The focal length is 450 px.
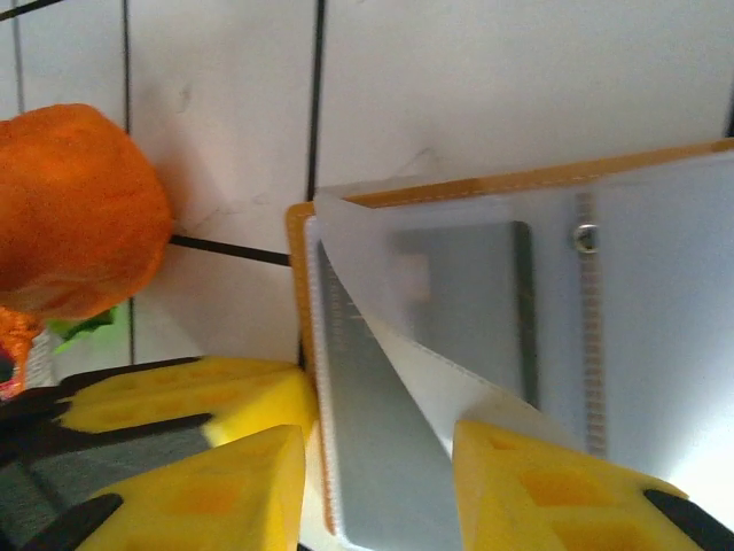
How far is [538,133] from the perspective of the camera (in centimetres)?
10.0

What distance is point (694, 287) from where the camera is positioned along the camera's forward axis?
8.1 centimetres

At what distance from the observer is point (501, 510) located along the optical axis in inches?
2.40

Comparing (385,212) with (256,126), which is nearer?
(385,212)

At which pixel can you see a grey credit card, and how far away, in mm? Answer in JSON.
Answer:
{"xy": [391, 448], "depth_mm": 116}

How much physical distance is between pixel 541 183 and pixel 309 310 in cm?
7.1

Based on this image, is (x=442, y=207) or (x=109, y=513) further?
(x=442, y=207)

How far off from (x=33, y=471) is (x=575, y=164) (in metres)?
0.129

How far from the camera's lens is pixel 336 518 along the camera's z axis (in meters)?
0.128

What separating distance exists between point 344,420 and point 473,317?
4.6 centimetres

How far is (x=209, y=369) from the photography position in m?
0.140

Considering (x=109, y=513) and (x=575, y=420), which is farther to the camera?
(x=575, y=420)

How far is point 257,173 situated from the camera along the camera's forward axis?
14.8cm

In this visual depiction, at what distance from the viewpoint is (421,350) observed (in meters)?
0.106

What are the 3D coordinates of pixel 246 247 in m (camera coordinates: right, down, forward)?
(-0.041, -0.011, 0.155)

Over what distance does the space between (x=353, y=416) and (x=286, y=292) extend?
47 millimetres

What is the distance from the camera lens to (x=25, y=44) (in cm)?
22.6

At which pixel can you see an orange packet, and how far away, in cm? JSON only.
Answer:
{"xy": [75, 214], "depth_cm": 13.0}

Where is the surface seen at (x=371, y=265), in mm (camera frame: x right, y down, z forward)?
(1, -4, 113)
